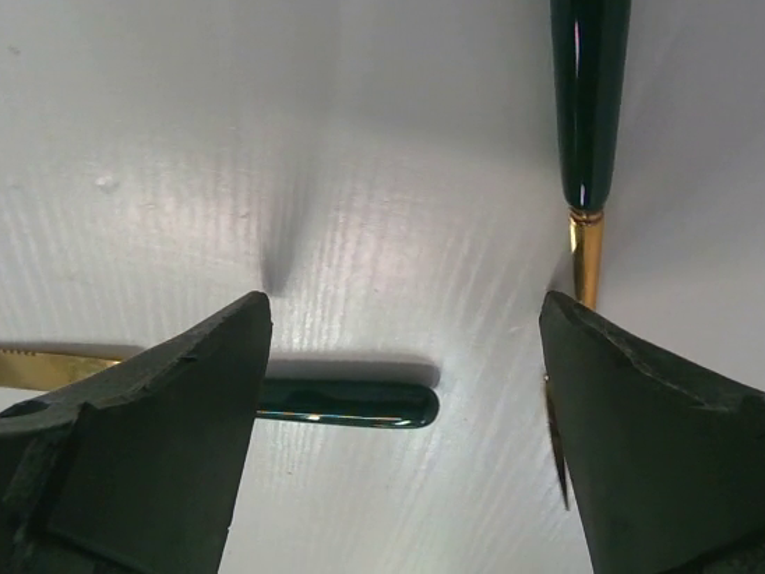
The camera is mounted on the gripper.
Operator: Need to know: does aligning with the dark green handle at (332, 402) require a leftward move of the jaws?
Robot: yes
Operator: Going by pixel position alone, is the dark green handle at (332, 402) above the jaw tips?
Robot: no
